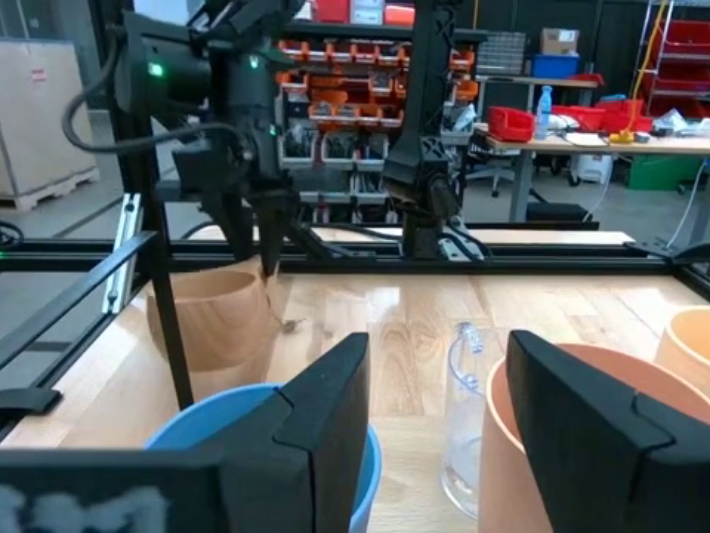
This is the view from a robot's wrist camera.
If the photo were rotated 180 degrees, which side of the blue cup at 213,413 would the orange cup at 505,475 be on, left or right? -> left
If I poke the blue cup at 213,413 on its left side, will it slide toward the centre of the photo? -> yes
If someone looks at a mirrored copy of this photo, which side, right or left, should they search for the orange cup at 505,475? -> left
